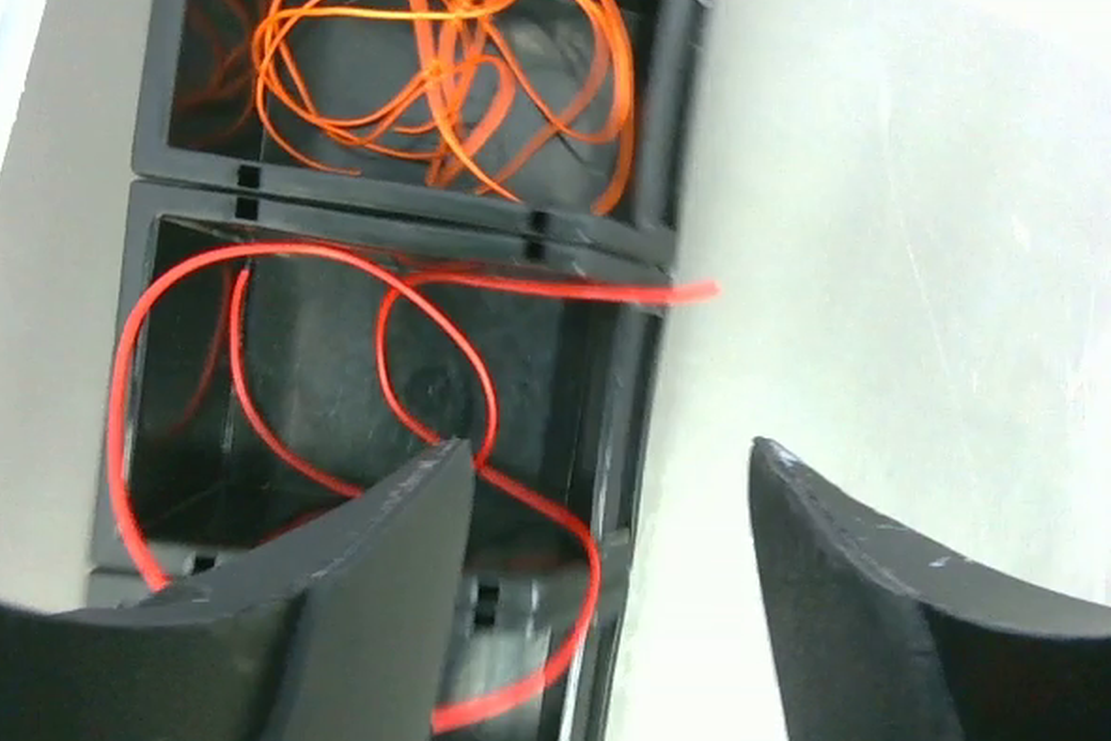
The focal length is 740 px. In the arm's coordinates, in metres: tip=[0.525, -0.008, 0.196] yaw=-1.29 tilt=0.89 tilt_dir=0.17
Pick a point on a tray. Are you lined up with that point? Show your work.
Tray: pixel (638, 401)
Where the gripper would land if it went straight down: (555, 411)
Error right in the picture ≈ 0.030 m
Error up in the picture ≈ 0.006 m
Picture right, in the arm's axes = (cos(yaw), sin(yaw)) = (cos(-1.29), sin(-1.29)) = (0.277, -0.961)
Picture up, in the arm's axes = (-sin(yaw), cos(yaw)) = (0.961, 0.277)
Move = error right · picture right + error up · picture up = 0.030 · (0.277, -0.961) + 0.006 · (0.961, 0.277) = (0.014, -0.027) m
New position = tip + move = (0.525, -0.008) + (0.014, -0.027) = (0.539, -0.035) m
Length of the move = √(0.014² + (-0.027)²) = 0.030 m
Lined up (within 0.02 m)? 0.030 ≥ 0.02, so no
